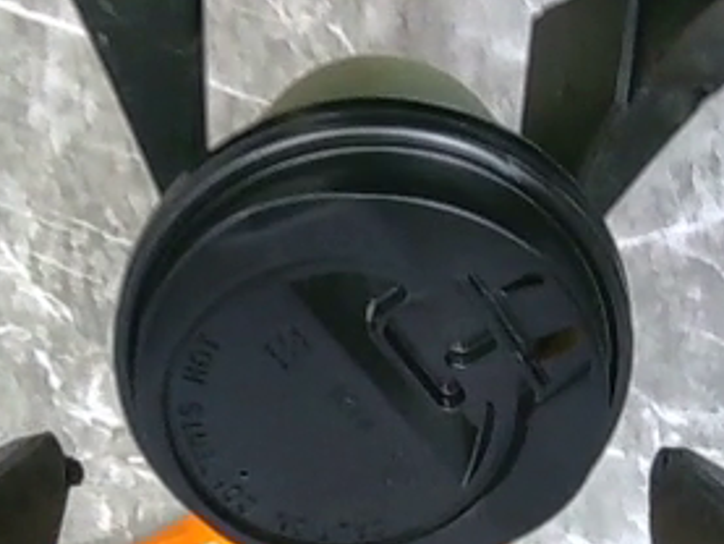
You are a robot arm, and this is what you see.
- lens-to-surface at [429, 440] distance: 174 mm
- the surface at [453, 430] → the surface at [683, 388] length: 237 mm
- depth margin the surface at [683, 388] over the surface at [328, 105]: 220 mm
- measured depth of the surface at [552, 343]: 160 mm
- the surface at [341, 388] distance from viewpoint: 169 mm
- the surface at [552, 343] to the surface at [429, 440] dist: 29 mm
